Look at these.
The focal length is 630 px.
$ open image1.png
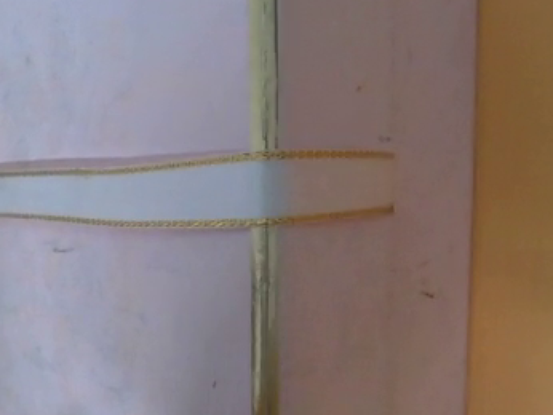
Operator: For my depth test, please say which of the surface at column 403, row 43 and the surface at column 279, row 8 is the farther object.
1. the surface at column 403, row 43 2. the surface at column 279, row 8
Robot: 1.
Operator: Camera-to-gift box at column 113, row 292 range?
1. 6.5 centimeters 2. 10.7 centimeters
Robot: 2.
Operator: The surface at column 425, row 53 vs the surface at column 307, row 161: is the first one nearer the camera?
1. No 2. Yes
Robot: 1.
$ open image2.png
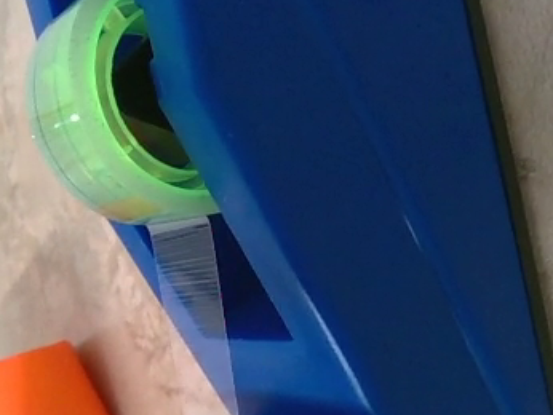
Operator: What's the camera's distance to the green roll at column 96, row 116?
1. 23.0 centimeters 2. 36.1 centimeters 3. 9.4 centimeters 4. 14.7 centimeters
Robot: 3.
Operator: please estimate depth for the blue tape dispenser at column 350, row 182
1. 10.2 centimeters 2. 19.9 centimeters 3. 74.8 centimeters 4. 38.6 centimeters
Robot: 1.
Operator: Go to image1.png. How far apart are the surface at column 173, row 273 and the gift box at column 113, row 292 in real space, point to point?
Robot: 1.8 centimeters
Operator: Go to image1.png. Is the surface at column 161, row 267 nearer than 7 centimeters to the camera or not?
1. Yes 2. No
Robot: 2.
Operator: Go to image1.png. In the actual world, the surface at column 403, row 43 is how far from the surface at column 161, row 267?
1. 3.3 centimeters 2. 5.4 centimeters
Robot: 2.
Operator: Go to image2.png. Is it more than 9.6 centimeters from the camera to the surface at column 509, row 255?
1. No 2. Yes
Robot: 2.
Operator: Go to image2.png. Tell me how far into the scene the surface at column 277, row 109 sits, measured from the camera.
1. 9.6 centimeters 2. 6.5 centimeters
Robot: 1.
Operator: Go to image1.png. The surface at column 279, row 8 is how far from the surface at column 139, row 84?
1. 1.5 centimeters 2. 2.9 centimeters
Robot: 2.
